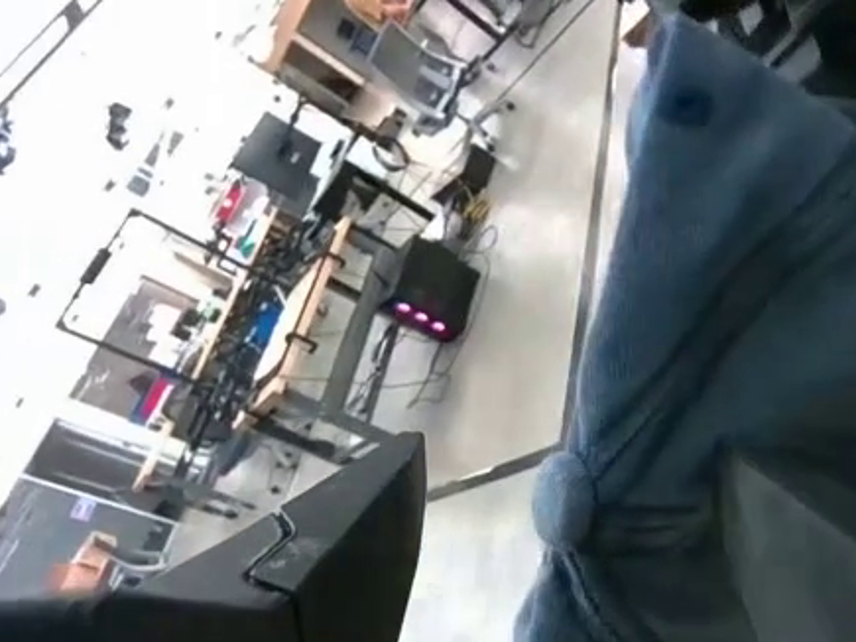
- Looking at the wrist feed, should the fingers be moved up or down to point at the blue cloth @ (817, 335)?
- Up, in its own frame.
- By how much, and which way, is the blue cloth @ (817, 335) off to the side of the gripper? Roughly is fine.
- My estimate is 4 centimetres to the right.
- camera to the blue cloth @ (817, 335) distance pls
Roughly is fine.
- Roughly 12 centimetres from the viewpoint.
